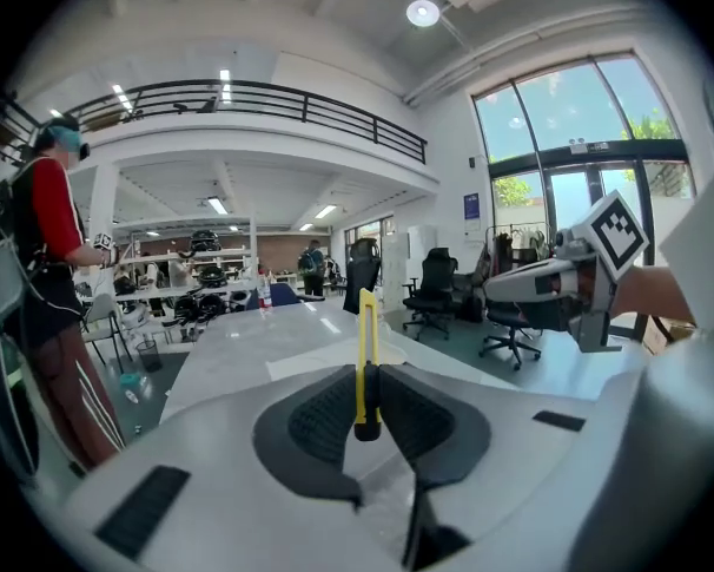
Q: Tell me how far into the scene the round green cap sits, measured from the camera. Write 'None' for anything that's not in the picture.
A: None
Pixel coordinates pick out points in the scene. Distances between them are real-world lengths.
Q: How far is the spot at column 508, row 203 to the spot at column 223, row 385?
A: 3.88 m.
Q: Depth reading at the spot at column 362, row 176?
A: 2.57 m.
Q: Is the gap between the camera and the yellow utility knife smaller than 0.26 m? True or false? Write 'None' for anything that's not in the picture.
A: True.
